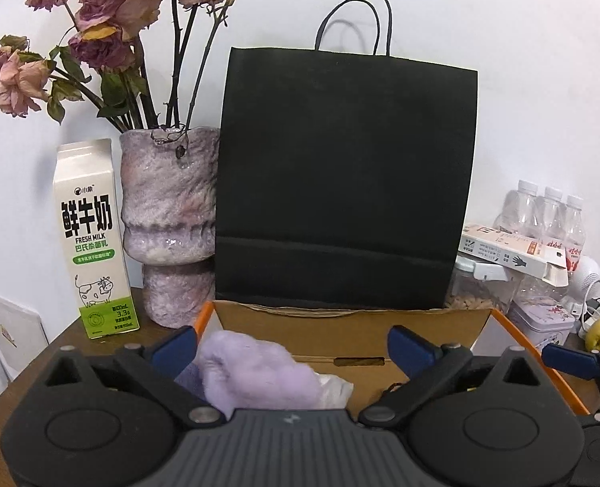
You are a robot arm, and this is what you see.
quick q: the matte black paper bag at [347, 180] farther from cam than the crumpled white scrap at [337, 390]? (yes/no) yes
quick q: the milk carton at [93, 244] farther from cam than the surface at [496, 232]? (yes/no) no
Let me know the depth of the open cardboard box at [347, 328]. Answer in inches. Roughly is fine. 12
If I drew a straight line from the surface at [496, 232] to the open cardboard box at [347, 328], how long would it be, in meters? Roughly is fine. 0.24
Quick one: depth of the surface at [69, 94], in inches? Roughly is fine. 8
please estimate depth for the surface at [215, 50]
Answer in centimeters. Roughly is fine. 33
